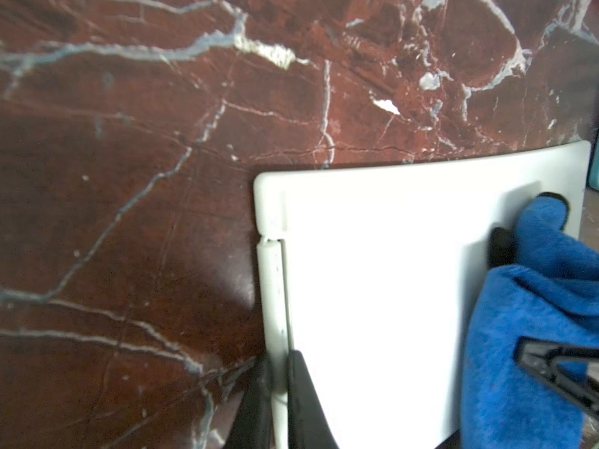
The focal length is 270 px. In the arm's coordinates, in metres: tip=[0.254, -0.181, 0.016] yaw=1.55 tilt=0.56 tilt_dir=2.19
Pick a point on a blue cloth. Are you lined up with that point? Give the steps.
Blue cloth: pixel (555, 297)
Spot straight below the gripper: (279, 361)
Gap right in the image: about 0.132 m
Gap up in the image: about 0.008 m
Image right, in the arm's axes = (cos(yaw), sin(yaw)) = (cos(1.55), sin(1.55)) = (0.021, 1.000)
Image up, in the arm's axes = (-sin(yaw), cos(yaw)) = (-1.000, 0.021)
Move = gap right * image right + gap up * image up = 0.132 * (0.021, 1.000) + 0.008 * (-1.000, 0.021) = (-0.005, 0.132) m
New position = tip + move = (0.254, -0.181) + (-0.005, 0.132) = (0.249, -0.049) m
Distance to move = sqrt((-0.005)^2 + 0.132^2) = 0.132 m
Lined up (within 0.02 m)? 0.132 >= 0.02, so no
